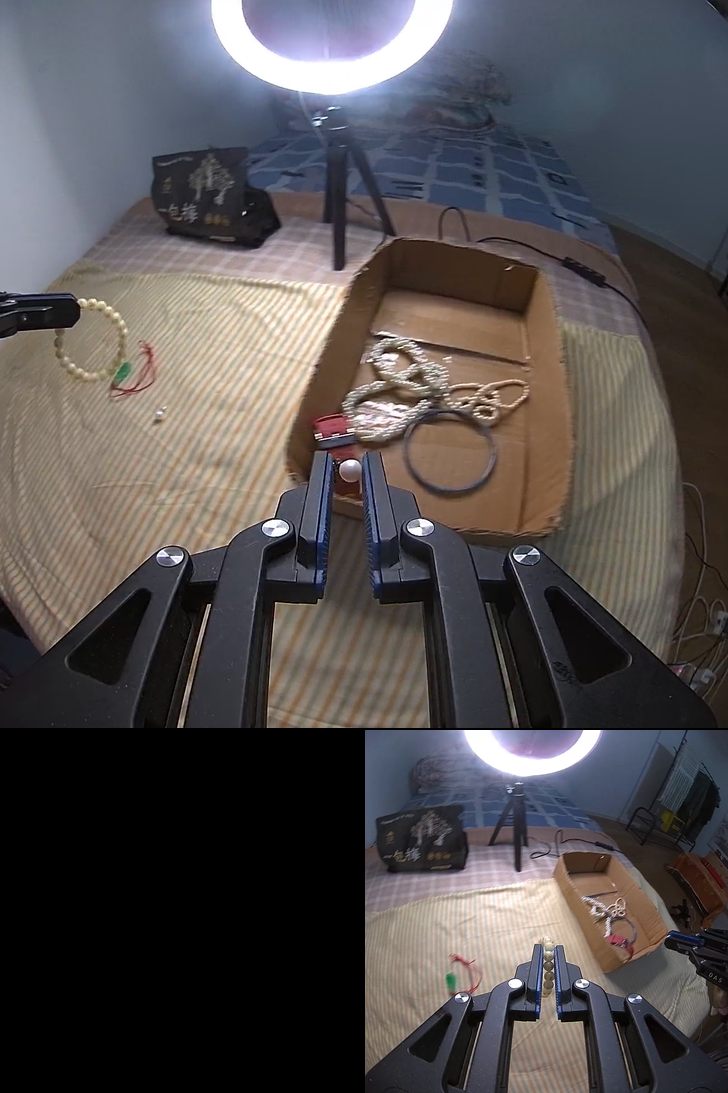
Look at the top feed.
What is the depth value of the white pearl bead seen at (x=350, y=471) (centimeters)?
approximately 12.8 cm
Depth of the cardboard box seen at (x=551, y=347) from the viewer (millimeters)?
approximately 258 mm
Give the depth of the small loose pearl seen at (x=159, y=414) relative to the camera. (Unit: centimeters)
approximately 27.8 cm
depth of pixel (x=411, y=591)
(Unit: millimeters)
approximately 62 mm
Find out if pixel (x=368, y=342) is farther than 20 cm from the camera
yes
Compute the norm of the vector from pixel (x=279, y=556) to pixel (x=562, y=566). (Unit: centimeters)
approximately 23.1 cm
